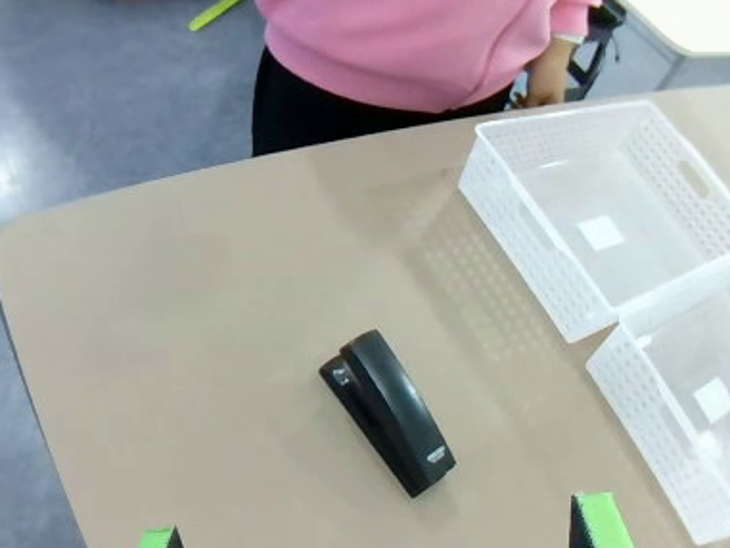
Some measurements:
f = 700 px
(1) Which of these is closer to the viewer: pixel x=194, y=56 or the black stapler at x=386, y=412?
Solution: black stapler at x=386, y=412
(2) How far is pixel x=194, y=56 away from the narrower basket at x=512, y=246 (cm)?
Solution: 169.9
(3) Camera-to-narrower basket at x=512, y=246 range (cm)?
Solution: 63.1
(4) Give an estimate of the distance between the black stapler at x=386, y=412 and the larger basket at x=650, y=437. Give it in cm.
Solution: 24.5
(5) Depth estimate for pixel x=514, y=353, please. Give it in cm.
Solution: 58.3
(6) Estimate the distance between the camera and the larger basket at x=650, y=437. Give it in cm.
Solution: 54.4
